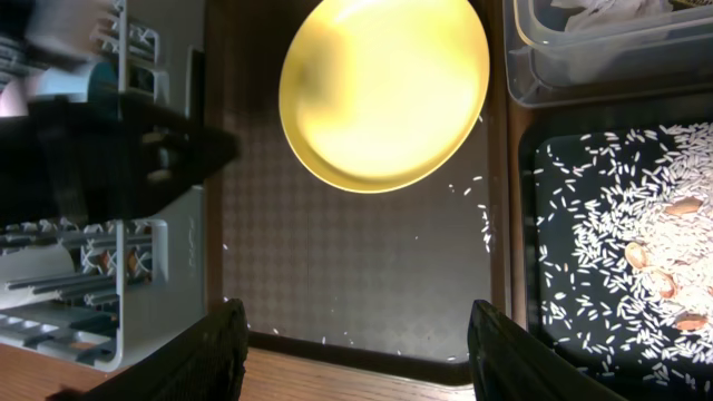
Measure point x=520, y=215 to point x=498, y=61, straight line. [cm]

11.8 centimetres

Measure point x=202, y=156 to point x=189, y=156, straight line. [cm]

0.7 centimetres

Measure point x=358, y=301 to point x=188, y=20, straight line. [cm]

34.1 centimetres

